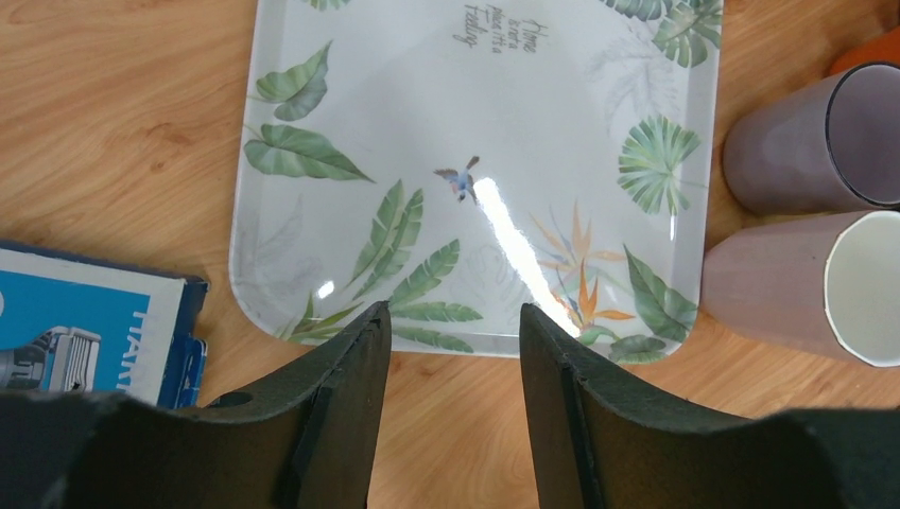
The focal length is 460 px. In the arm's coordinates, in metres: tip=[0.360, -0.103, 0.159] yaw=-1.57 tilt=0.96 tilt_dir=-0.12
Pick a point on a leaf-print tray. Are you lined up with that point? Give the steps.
Leaf-print tray: at (477, 143)
Going straight down, the gripper lands at: (412, 299)
Error right in the picture ≈ 0.040 m
Error up in the picture ≈ 0.102 m
Picture right, in the arm's axes = (cos(yaw), sin(yaw)) = (cos(-1.57), sin(-1.57)) = (0.001, -1.000)
Picture up, in the arm's axes = (-sin(yaw), cos(yaw)) = (1.000, 0.001)
Move = error right · picture right + error up · picture up = 0.040 · (0.001, -1.000) + 0.102 · (1.000, 0.001) = (0.102, -0.040) m
Goal = tip + move = (0.360, -0.103) + (0.102, -0.040) = (0.462, -0.143) m
Distance to move = √(0.102² + (-0.040)²) = 0.110 m
Lined up (within 0.02 m)? 0.110 ≥ 0.02, so no
